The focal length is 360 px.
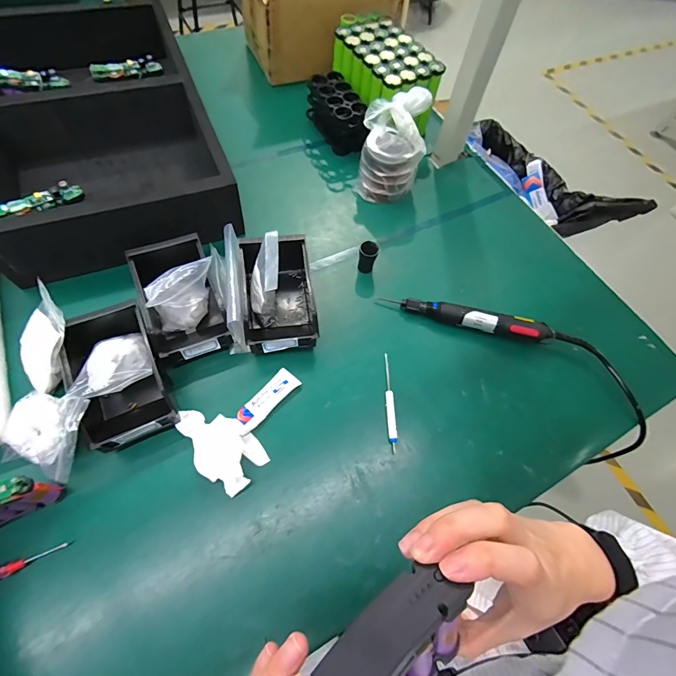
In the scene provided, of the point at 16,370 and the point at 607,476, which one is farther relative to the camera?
the point at 607,476

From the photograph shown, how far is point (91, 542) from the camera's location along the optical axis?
17.54 inches

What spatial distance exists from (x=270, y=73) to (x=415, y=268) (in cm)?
60.5

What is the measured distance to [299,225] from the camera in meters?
0.715

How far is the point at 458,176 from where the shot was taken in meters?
0.800

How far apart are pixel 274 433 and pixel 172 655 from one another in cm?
25.6

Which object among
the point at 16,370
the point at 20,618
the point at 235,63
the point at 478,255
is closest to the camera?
the point at 20,618

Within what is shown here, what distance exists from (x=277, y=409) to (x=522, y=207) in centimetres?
65.5

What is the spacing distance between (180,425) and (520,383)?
51.4 centimetres

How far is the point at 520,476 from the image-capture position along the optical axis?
1.664 ft

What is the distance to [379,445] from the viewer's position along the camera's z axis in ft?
1.667

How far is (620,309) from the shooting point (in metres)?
0.656

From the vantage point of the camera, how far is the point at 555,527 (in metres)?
0.276

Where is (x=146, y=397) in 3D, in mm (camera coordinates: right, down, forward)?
(-278, 87, 527)

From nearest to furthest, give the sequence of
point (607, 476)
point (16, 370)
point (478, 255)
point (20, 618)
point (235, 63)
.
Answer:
point (20, 618) < point (16, 370) < point (478, 255) < point (235, 63) < point (607, 476)

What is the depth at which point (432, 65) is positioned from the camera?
709 millimetres

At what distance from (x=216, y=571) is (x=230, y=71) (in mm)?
1058

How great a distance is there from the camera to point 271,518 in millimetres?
459

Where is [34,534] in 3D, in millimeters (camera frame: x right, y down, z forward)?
(-369, 238, 439)

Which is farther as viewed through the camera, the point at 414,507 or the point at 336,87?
the point at 336,87

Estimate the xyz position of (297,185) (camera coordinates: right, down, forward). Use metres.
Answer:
(-0.086, -0.321, 0.762)

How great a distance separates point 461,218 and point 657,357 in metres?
0.417

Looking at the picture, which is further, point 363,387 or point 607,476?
point 607,476
